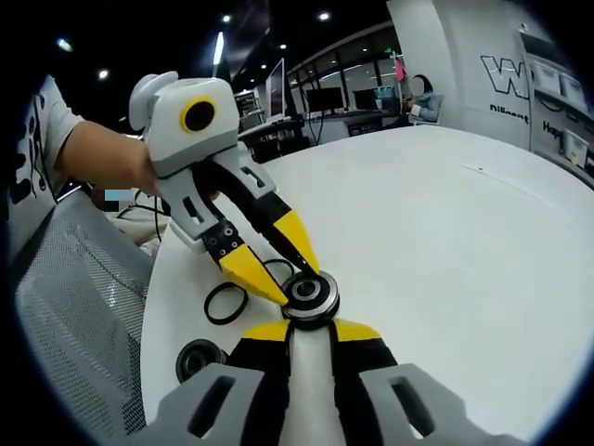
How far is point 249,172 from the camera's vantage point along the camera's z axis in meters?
0.153

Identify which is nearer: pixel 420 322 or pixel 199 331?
pixel 420 322

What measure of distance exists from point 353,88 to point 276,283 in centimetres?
379.7

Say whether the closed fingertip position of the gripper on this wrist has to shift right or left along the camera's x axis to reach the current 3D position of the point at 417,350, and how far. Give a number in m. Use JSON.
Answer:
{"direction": "right", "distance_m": 0.063}

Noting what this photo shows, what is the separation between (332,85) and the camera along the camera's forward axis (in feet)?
10.037

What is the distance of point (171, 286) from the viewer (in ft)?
0.605

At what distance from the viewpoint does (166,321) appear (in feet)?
0.460

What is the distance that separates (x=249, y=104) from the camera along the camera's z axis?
3.420 m

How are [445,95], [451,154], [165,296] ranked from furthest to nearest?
[445,95] > [451,154] > [165,296]

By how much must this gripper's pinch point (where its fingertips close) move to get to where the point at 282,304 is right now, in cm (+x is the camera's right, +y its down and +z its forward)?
(-1.9, -1.4, -0.8)

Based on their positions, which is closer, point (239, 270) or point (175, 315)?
point (239, 270)

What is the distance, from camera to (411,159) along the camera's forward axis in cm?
36.1

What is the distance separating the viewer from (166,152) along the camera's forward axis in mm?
103

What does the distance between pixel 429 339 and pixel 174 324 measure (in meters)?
0.208

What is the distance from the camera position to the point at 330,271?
162 mm

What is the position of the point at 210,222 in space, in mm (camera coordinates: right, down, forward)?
(-64, -4, 120)

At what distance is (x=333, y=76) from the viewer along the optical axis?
2941 millimetres

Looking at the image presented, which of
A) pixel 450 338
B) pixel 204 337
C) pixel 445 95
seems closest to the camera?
pixel 450 338

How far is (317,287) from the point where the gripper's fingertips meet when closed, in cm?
2.2

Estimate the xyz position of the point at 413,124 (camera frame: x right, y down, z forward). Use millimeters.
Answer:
(1036, -994, 1500)

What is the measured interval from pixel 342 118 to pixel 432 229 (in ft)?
6.192

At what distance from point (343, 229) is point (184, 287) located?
0.616 feet

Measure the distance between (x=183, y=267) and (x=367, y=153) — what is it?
1.450 feet

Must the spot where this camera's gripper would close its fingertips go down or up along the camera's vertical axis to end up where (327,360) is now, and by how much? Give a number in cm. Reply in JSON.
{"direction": "down", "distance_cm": 1.9}

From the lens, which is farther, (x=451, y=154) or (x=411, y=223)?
(x=451, y=154)

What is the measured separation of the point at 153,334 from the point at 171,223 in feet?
0.397

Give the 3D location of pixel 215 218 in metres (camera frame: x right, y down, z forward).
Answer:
(-0.061, -0.006, 0.123)
